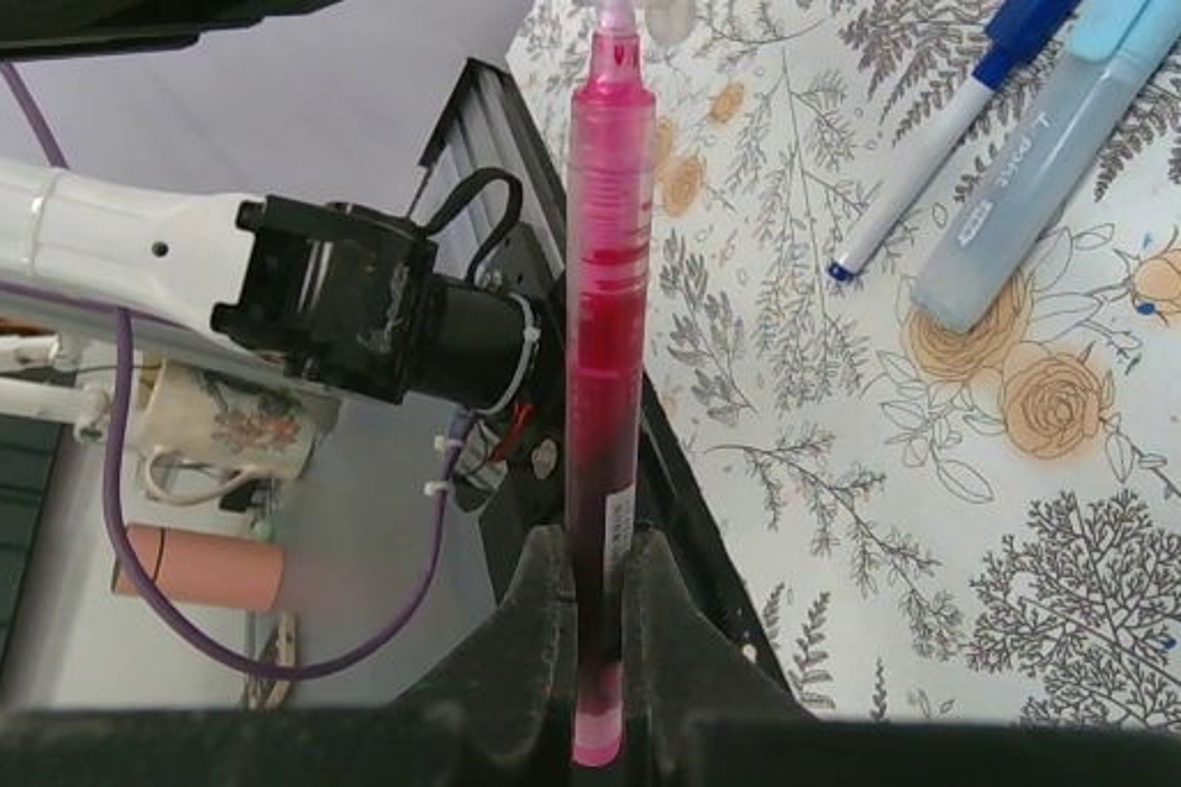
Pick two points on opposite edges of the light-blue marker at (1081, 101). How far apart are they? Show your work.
Real size ≈ 2.0 cm
Edge pixels: (1051, 80), (1115, 124)
Apparent size = sqrt((1115 - 1051)^2 + (124 - 80)^2) = 78 px
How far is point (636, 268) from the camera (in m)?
0.104
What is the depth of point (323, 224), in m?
0.393
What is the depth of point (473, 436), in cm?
51.6
